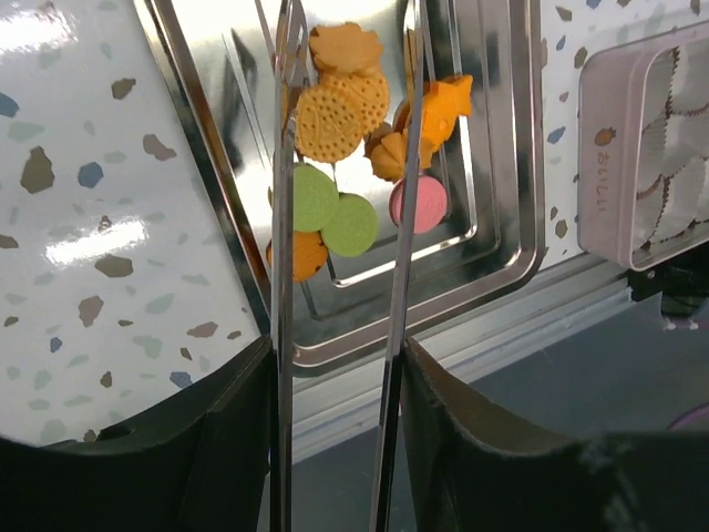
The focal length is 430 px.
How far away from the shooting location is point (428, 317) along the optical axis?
0.369 metres

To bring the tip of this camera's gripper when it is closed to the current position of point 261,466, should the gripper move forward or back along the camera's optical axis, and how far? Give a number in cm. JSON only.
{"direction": "back", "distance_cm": 3.1}

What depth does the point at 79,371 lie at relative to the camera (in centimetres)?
28.9

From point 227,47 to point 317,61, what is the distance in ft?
0.173

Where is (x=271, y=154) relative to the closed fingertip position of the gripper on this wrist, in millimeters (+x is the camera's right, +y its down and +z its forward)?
(-50, -99, 134)

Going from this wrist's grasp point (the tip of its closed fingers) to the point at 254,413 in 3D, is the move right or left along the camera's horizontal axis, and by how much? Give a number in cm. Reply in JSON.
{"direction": "left", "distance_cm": 1.9}

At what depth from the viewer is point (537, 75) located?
332 millimetres

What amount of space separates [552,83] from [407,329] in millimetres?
231

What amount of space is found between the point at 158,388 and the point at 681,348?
2.006ft

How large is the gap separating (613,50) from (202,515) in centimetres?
41.2

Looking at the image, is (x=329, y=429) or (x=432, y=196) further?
(x=329, y=429)

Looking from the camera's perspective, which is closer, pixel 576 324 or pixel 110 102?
pixel 110 102

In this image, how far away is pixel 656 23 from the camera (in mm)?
359

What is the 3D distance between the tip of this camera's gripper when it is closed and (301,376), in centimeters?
20.6

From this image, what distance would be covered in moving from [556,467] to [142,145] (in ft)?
0.907

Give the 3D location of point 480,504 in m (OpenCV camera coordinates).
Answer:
(0.015, 0.030, 0.055)

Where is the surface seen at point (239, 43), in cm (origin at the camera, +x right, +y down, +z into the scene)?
(-7.2, -13.3, 25.3)

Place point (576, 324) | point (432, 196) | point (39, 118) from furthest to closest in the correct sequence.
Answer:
point (576, 324)
point (432, 196)
point (39, 118)

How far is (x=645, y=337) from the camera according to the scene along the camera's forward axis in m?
0.512

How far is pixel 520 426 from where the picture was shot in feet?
0.240

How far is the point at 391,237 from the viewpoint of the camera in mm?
338

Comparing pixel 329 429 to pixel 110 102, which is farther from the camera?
pixel 329 429

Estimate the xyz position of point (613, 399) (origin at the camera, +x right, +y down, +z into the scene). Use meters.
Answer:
(0.312, 0.161, 0.531)

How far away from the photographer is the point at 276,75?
0.259 metres

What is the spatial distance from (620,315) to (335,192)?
1.232 ft

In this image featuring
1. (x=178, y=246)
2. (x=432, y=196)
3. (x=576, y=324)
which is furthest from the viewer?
(x=576, y=324)

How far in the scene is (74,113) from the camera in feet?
0.777
